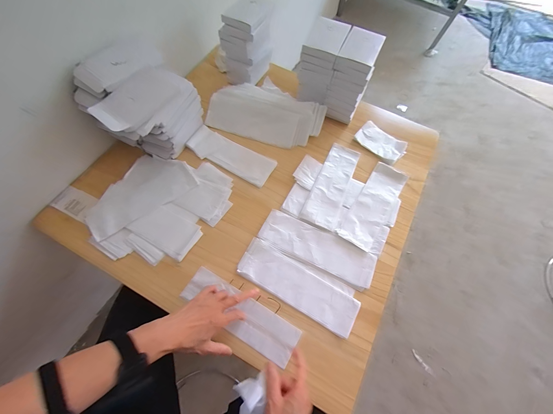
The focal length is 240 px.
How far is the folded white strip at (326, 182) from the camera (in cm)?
60.3
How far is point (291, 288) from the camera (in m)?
0.502
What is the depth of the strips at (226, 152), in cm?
63.1
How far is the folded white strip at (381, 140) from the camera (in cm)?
64.4
